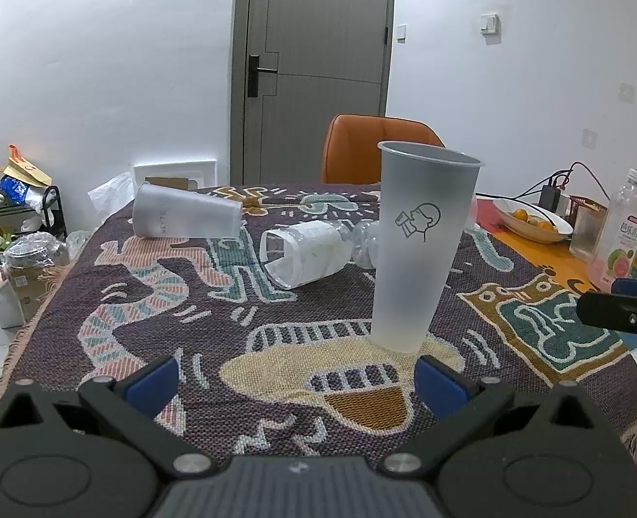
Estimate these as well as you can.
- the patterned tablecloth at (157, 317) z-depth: 334mm
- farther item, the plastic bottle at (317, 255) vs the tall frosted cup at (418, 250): The plastic bottle
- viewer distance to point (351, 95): 1899mm
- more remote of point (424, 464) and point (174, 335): Point (174, 335)
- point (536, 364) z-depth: 317mm
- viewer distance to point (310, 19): 1628mm
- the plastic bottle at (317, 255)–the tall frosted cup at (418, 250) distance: 150mm
